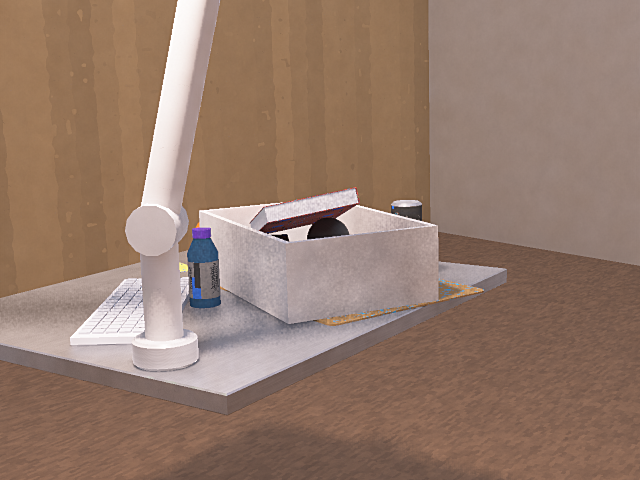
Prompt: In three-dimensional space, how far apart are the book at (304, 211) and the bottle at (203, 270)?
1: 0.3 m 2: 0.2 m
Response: 2: 0.2 m

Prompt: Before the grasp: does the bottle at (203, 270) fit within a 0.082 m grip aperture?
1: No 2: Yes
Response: 2: Yes

